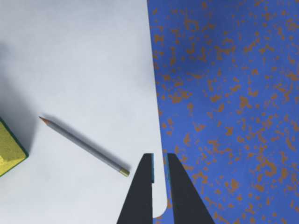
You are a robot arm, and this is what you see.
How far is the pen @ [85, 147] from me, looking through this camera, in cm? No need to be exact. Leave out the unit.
20

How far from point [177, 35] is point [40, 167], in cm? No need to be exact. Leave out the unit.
26

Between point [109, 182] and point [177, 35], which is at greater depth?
point [177, 35]

